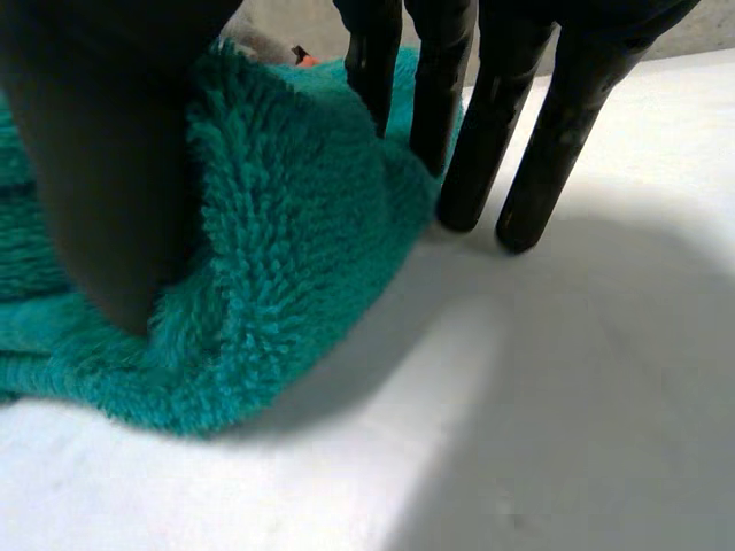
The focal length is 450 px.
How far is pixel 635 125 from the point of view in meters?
0.238

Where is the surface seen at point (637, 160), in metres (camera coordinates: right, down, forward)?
(0.115, -0.047, 0.188)

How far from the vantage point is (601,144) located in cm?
22.0

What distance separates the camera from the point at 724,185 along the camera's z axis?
0.494 ft

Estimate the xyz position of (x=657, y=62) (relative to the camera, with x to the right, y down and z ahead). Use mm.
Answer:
(322, -230, 491)

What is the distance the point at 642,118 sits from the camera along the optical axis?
9.77 inches

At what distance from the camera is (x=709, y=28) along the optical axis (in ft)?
1.590

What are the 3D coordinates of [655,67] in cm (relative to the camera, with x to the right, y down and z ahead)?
(29.3, -20.6, 45.0)

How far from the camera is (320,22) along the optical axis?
2.332 feet

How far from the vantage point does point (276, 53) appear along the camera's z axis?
45.9 cm

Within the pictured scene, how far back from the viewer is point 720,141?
0.189 m

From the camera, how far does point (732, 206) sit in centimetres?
13.7
